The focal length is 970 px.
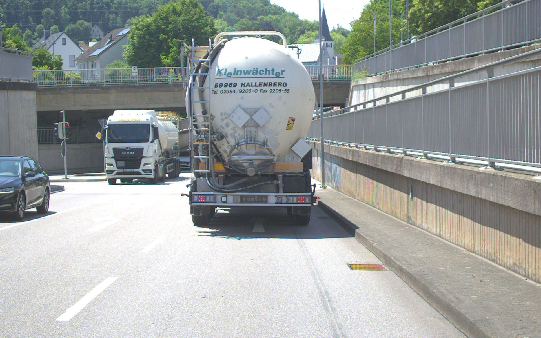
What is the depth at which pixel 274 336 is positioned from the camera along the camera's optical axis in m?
8.14

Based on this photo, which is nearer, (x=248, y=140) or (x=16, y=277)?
(x=16, y=277)

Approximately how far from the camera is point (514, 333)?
744 centimetres

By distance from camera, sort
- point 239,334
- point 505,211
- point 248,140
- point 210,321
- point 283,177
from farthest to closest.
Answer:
point 283,177 → point 248,140 → point 505,211 → point 210,321 → point 239,334

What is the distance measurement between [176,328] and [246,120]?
9.49m

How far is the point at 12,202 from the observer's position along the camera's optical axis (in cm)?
2177

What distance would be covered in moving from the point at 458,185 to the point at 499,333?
6346mm

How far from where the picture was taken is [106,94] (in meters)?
73.2

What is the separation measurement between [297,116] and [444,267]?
6839 millimetres

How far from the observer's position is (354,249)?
15460 mm

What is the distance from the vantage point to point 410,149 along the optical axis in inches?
770

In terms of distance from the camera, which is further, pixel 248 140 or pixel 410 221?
pixel 410 221

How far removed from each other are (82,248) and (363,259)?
15.1ft

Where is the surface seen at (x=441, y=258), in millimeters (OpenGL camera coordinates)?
(2287, -1220, -12814)

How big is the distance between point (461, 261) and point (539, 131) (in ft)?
8.60

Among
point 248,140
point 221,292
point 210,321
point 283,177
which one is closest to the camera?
point 210,321

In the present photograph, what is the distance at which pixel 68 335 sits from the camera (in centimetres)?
818

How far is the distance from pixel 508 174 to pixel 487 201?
52 cm

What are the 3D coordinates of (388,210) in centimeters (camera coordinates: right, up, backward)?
(283, -106, -2291)

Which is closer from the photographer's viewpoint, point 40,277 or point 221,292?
point 221,292

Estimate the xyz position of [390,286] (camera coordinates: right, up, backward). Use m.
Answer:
(1.43, -1.41, -11.27)

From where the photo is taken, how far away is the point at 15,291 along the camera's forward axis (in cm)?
1064

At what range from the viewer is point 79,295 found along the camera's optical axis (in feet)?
33.9
